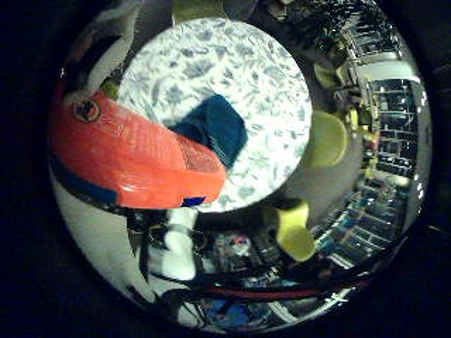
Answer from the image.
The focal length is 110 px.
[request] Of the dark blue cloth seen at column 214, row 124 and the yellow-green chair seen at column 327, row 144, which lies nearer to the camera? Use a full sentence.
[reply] Comparing the dark blue cloth seen at column 214, row 124 and the yellow-green chair seen at column 327, row 144, the smaller distance from the camera belongs to the dark blue cloth.
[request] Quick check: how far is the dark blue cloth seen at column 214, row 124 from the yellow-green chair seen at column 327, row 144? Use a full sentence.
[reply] The actual distance between the dark blue cloth seen at column 214, row 124 and the yellow-green chair seen at column 327, row 144 is close to 82.6 centimeters.
